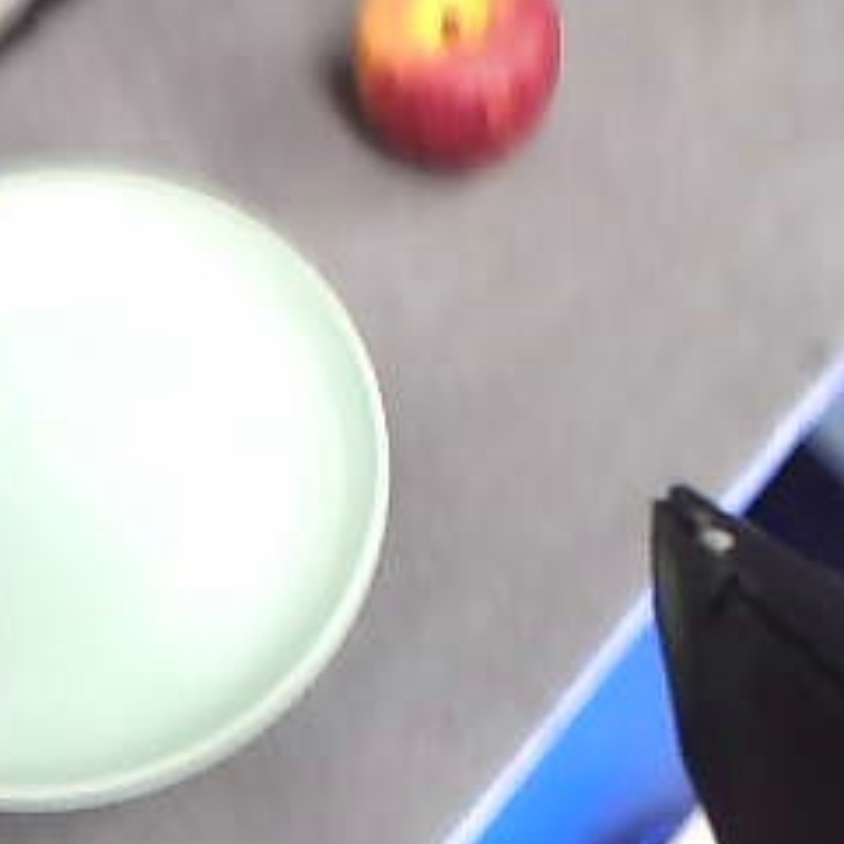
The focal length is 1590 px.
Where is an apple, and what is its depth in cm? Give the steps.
Position in the image: (457, 47)
Edge pixels: (351, 47), (562, 47)
Apparent size = 562 − 351 = 211 px
Actual size ≈ 7.1 cm
Depth = focal length × actual size ÷ apparent size = 1590 × 7.1 ÷ 211 = 53.5 cm
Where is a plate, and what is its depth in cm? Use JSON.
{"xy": [50, 474], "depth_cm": 49.7}
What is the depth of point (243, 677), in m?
0.46
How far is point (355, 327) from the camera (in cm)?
53.6
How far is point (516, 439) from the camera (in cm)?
51.6
